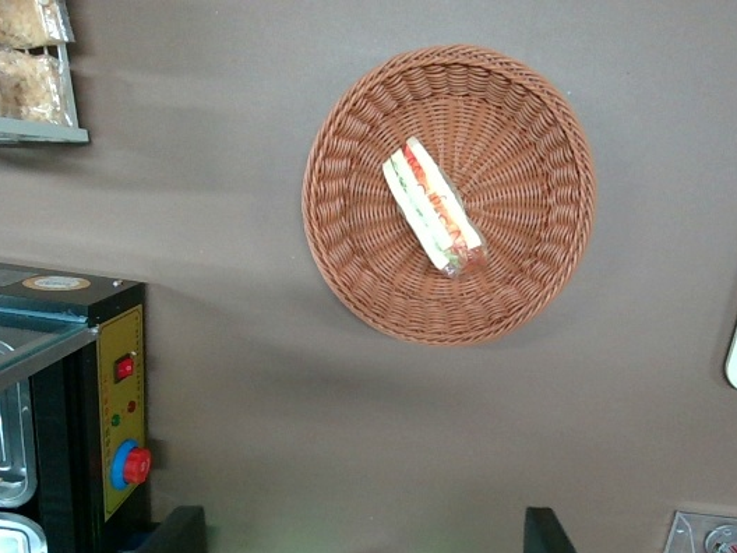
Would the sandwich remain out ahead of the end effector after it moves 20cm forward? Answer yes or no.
yes
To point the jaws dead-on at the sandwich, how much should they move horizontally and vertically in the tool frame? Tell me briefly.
It needs 3.4cm to the right and 11.9cm up.
